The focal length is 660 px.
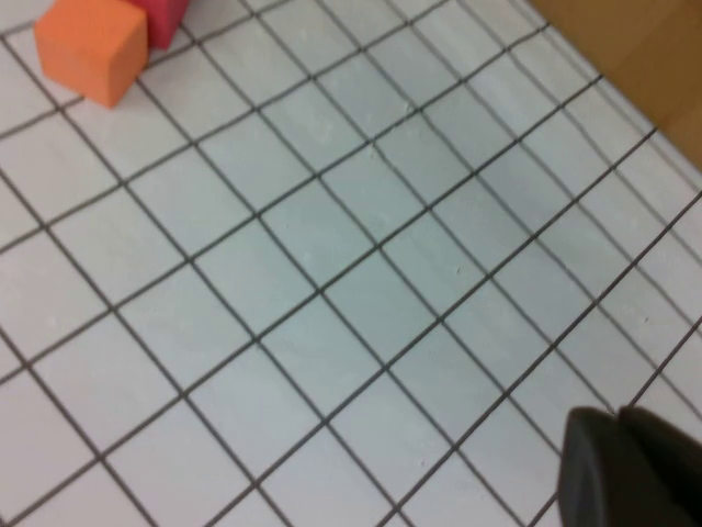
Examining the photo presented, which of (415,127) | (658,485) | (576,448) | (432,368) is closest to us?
(658,485)

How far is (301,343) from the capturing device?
301mm

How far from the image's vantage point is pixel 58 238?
0.946 feet

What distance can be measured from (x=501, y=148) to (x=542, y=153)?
26 millimetres

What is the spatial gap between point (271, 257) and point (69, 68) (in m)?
0.123

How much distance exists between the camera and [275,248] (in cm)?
31.5

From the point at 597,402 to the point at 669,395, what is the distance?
4.4 centimetres

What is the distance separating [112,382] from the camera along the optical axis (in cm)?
27.2

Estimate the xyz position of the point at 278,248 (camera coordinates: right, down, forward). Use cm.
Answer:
(-3.4, -1.4, 31.5)

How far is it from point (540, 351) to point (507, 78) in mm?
168

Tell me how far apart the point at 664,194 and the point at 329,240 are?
213mm

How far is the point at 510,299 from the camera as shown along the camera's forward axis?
341 millimetres

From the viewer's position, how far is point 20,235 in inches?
11.20

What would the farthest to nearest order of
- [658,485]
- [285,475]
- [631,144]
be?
[631,144] → [285,475] → [658,485]

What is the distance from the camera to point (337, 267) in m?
0.320

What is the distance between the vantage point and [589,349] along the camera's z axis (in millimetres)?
343

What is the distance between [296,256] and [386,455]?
0.329 feet

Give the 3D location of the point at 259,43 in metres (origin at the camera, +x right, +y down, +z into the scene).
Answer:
(-0.048, -0.125, 0.357)

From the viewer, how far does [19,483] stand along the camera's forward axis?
0.821ft

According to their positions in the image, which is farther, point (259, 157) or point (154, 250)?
point (259, 157)

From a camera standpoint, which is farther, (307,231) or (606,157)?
(606,157)

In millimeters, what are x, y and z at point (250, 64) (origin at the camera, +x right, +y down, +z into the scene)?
(-52, -112, 350)

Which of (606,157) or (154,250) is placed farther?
(606,157)
